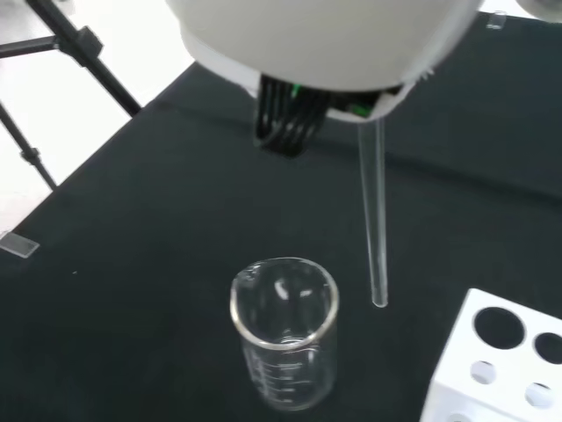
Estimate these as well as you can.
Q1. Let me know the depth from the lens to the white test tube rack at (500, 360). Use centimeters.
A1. 31.5 cm.

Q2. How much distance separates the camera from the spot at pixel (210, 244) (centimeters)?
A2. 51.4 cm.

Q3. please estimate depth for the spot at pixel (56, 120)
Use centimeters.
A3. 135.5 cm.

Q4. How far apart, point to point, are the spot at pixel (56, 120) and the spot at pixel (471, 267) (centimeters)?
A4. 118.1 cm.

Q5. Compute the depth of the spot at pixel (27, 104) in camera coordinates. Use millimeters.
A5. 1408 mm.

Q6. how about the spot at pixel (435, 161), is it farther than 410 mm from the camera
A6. Yes.

